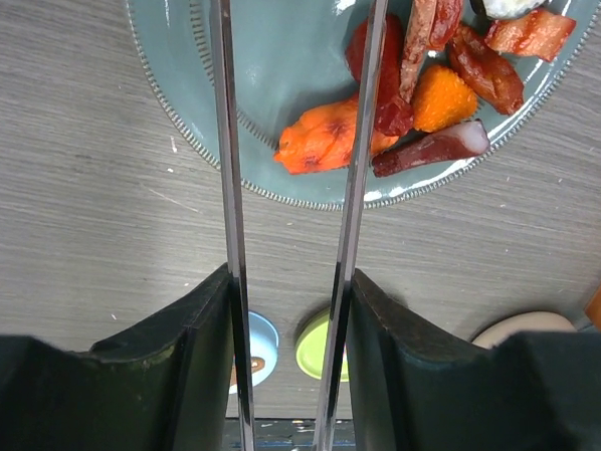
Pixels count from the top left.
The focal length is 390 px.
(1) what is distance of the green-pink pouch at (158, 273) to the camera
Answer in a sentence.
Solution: No green-pink pouch in view, so I can't say.
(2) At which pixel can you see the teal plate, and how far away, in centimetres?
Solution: (275, 65), 19.3cm
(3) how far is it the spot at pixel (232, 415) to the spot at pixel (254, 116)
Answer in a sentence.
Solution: The straight-line distance between the spot at pixel (232, 415) and the spot at pixel (254, 116) is 37.0cm.
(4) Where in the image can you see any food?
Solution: (325, 146)
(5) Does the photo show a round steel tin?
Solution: no
